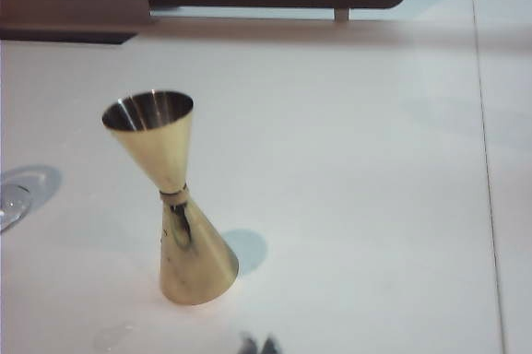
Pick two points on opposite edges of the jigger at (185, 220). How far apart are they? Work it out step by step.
Physical size ≈ 12.9 cm
Opposite edges: (141, 93), (213, 298)
Size in the image = √((213 − 141)² + (298 − 93)²) = 217 px
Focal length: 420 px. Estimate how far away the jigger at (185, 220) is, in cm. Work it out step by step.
Depth = focal length × physical size ÷ size in the image = 420 × 12.9 ÷ 217 = 25.0 cm
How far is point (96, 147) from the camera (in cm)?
41.7
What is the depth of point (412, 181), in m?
0.342
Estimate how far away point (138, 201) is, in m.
0.345
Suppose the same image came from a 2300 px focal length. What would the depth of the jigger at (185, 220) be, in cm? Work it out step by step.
Depth = focal length × physical size ÷ size in the image = 2300 × 12.9 ÷ 217 = 136.7 cm
